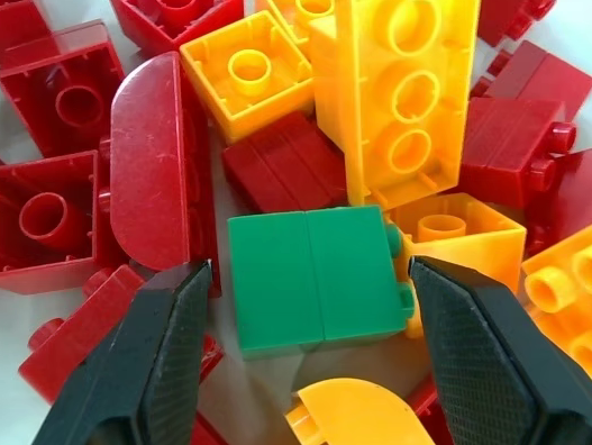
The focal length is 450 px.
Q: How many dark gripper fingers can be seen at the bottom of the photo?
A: Two
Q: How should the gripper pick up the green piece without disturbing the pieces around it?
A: Close the fingers gently on its opposite sides and lift it straight up.
Q: Is the long yellow brick at (x=403, y=78) out past 5.4 centimetres from the camera?
A: yes
Q: What's the distance from my viewpoint to point (x=55, y=34)?
A: about 12.4 centimetres
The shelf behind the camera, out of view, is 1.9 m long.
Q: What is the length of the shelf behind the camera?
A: 1.9 m
Q: Camera distance of the green block at (x=321, y=280)?
A: about 10.3 centimetres
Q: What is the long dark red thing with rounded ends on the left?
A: It is a red plastic toy building piece with a smooth, rounded face.
